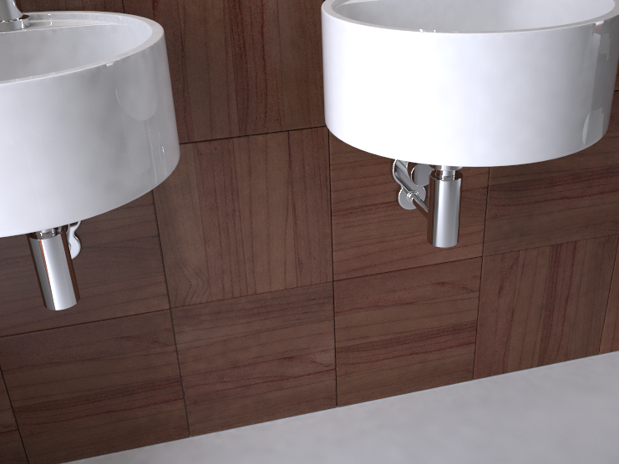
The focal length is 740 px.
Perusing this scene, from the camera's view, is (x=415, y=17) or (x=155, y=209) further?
(x=155, y=209)

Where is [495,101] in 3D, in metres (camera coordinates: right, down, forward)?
(0.23, -0.16, 0.90)

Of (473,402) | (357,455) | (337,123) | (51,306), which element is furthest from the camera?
(473,402)

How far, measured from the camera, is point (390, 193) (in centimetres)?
139

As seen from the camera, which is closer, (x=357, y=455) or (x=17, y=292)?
(x=17, y=292)

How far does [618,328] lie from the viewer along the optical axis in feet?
5.55

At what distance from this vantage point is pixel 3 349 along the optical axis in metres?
1.33

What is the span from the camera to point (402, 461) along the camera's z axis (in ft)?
4.73

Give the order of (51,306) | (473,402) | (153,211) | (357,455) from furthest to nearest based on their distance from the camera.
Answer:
(473,402) → (357,455) → (153,211) → (51,306)

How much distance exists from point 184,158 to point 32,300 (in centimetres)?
37

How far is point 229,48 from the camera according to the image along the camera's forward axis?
120cm

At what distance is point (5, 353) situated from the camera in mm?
1338

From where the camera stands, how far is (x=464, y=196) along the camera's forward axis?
56.4 inches

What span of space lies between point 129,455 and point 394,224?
706 millimetres

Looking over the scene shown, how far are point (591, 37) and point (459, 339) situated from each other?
32.8 inches

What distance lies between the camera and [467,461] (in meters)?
1.43

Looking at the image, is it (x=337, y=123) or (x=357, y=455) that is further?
(x=357, y=455)

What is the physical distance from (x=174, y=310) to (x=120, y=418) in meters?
0.26

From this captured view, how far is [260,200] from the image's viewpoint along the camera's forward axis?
1330 millimetres

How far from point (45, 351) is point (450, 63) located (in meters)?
0.91

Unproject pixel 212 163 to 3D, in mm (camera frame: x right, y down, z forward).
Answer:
(-166, -118, 1277)

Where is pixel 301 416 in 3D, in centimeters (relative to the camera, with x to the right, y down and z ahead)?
(-2, 39, 157)

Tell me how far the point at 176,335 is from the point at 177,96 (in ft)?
1.52
